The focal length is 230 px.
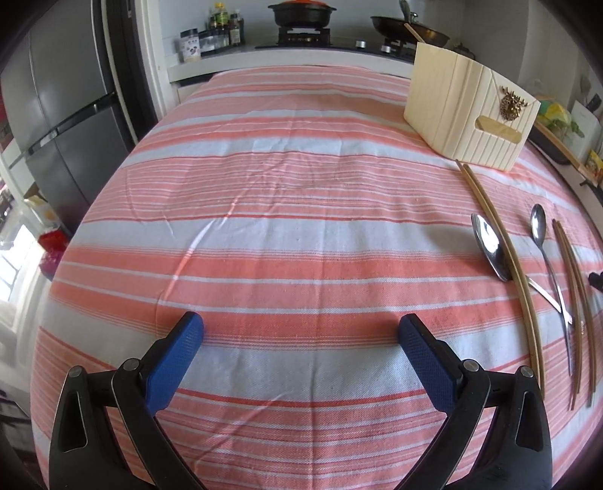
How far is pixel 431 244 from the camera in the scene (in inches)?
5.50

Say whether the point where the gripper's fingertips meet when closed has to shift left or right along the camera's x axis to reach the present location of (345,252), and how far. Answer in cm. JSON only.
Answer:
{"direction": "right", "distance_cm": 2.7}

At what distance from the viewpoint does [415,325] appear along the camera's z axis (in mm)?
90

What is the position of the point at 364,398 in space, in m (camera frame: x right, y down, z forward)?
(0.030, 0.068, 0.087)

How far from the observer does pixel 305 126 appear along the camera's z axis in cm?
23.0

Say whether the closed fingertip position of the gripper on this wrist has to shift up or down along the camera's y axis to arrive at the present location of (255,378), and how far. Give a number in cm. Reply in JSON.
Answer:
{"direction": "down", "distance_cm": 2.4}

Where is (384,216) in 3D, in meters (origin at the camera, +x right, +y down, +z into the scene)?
(0.060, -0.023, 0.154)

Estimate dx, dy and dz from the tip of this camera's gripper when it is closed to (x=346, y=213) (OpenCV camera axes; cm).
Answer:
(3.2, -5.9, 2.4)

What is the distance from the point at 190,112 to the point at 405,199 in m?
0.32

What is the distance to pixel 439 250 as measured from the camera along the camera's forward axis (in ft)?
0.45

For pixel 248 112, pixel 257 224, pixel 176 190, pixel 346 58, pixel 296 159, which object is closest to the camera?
pixel 257 224

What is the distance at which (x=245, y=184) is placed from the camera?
17.1 centimetres

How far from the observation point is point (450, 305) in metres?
0.11

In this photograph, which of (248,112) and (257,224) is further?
(248,112)

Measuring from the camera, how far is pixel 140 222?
0.15 m

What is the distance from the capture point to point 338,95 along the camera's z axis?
0.31 metres

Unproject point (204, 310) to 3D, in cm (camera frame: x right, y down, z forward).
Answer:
(-5.0, 3.2, 11.2)

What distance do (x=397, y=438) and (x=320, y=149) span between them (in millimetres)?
222

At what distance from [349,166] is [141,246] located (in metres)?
0.17

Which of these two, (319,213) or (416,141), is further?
(416,141)

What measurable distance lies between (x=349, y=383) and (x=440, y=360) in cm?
4.4

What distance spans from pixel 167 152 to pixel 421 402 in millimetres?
297

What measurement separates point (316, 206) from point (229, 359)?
111mm

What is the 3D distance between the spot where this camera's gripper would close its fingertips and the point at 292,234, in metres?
0.05

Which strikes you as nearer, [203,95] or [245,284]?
[245,284]

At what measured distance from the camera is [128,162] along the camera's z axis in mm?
206

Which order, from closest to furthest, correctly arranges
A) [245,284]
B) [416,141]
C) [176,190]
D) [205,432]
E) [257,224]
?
[205,432], [245,284], [257,224], [176,190], [416,141]
